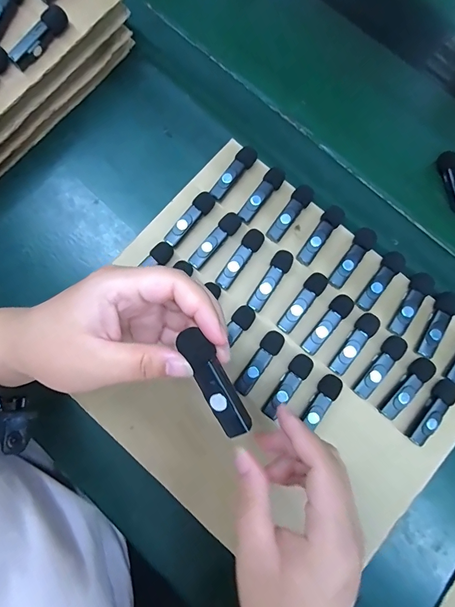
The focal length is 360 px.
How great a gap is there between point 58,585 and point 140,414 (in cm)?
13.3

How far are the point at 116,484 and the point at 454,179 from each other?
445 mm

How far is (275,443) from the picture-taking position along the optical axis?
24.8cm

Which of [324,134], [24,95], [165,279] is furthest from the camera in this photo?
[324,134]

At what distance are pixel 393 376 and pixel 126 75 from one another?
417mm

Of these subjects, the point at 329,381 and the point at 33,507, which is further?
the point at 329,381

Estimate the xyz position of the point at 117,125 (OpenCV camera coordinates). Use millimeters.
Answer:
(-118, -191, 368)

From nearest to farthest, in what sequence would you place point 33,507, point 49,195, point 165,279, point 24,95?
1. point 165,279
2. point 33,507
3. point 24,95
4. point 49,195

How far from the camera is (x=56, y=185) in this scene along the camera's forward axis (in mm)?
365

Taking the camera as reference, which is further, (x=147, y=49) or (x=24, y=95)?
(x=147, y=49)

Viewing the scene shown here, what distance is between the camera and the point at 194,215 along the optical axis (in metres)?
0.348

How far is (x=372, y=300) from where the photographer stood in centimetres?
34.9

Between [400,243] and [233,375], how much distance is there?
0.214 m

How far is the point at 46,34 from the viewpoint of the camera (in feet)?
0.992

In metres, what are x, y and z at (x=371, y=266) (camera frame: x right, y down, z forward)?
(0.140, -0.038, 0.357)

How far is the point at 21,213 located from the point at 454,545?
1.689 feet

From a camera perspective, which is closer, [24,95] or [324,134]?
[24,95]

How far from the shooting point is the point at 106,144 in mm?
367

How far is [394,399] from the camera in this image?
13.29 inches

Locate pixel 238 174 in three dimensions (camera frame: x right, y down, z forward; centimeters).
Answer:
(1.1, -13.0, 35.4)

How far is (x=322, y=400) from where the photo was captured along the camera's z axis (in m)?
0.337

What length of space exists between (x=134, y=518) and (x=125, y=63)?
45.8 centimetres

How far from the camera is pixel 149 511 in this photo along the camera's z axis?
32.3 centimetres
